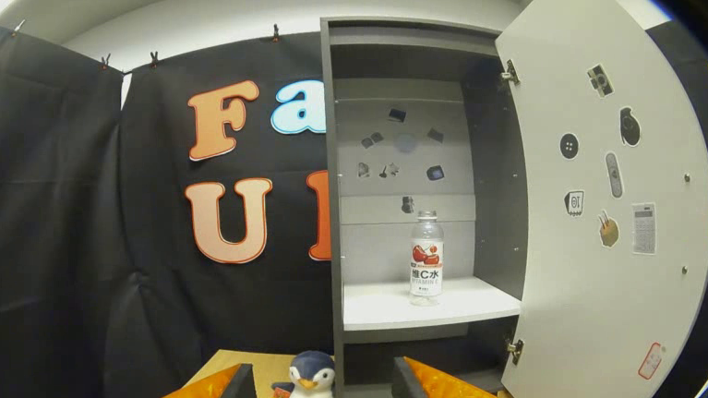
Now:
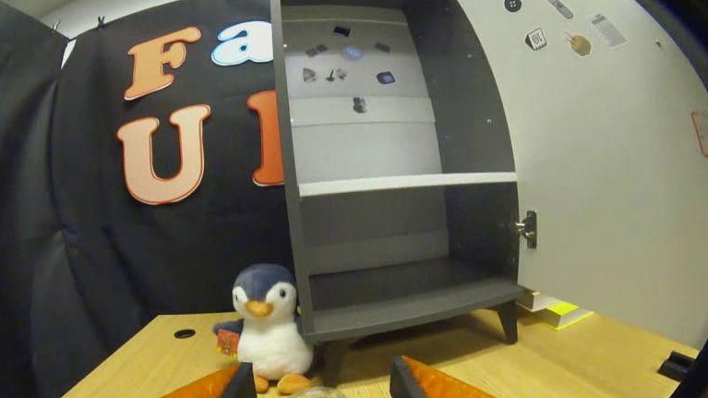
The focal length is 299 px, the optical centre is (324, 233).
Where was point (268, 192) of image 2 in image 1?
[321, 266]
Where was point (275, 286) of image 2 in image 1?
[320, 371]
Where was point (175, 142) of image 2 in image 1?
[240, 211]
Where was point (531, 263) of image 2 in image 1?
[511, 373]
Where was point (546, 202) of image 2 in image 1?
[535, 336]
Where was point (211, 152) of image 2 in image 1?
[273, 225]
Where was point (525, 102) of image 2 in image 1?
[544, 253]
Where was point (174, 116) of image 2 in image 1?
[238, 186]
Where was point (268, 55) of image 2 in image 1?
[324, 127]
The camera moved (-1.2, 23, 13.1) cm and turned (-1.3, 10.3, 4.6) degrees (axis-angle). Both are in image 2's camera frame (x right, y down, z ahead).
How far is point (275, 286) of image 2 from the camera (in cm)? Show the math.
Match in image 1: (320, 371)
Lens distortion: too large to triangulate
Depth ≈ 43.0 cm
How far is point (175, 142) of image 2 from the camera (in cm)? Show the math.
Match in image 1: (240, 211)
Lens distortion: too large to triangulate
Depth ≈ 79.0 cm
